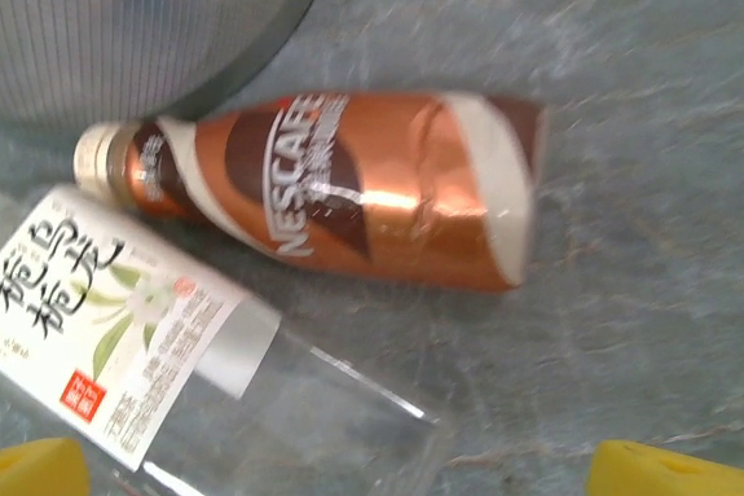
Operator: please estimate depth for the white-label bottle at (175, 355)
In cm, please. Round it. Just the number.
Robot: 14
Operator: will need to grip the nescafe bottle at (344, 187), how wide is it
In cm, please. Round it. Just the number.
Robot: 5
